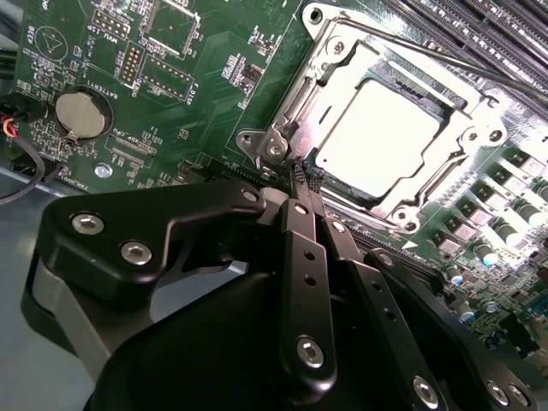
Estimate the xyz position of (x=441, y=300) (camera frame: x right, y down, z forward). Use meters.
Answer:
(0.090, 0.052, 0.180)

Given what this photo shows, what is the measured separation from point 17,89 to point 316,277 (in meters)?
0.146

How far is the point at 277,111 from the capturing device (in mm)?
140

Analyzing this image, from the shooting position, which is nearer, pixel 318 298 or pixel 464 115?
pixel 318 298

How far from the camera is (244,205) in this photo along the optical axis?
0.108 metres

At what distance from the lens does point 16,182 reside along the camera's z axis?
0.502ft

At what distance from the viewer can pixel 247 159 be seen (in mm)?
156

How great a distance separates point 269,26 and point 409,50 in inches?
2.14

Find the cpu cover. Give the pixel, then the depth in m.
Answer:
(330, 63), 0.128 m

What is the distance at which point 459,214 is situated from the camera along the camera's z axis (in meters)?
0.170

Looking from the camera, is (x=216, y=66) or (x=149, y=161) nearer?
(x=216, y=66)

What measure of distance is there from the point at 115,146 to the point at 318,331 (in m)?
0.127

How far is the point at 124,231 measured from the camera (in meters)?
0.076

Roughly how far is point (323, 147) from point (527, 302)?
166 mm

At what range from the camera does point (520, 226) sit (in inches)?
6.75

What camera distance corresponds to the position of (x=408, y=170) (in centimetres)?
15.0

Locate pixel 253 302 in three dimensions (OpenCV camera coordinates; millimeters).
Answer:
(-5, 24, 82)

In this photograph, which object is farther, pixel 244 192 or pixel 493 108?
pixel 493 108
